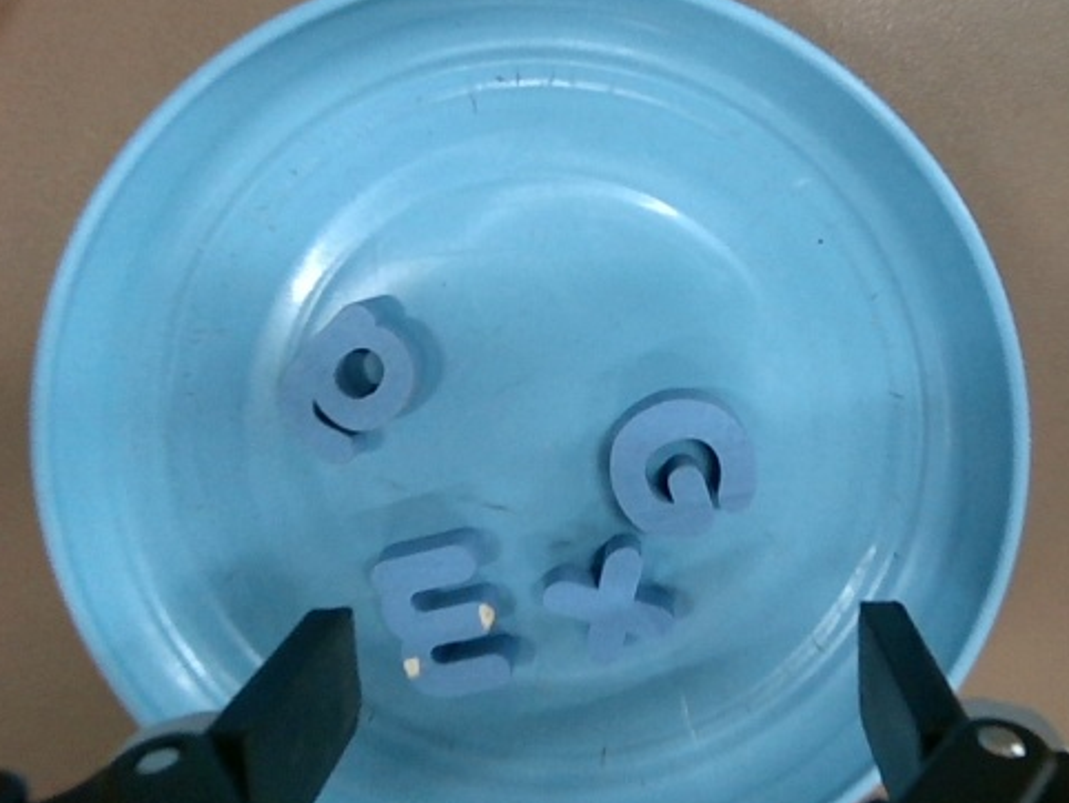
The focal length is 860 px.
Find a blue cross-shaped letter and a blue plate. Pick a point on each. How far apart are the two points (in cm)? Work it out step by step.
Blue cross-shaped letter: at (622, 608), depth ~ 19.5 cm
Blue plate: at (617, 194), depth ~ 18.3 cm
Offset across the image ~ 9.3 cm
Depth offset = 19.5 - 18.3 = 1.2 cm
Distance = sqrt(offset across the image**2 + depth offset**2) = sqrt(9.3**2 + 1.2**2) = 9.4 cm
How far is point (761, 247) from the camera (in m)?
0.184
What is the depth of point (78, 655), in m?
0.204
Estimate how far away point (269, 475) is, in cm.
18.9
